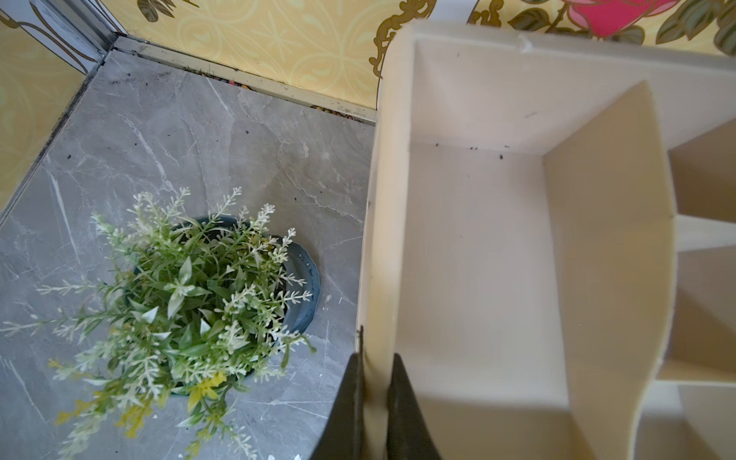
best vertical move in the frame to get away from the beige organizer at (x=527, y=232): down
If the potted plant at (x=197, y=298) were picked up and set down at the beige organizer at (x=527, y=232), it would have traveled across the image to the right.
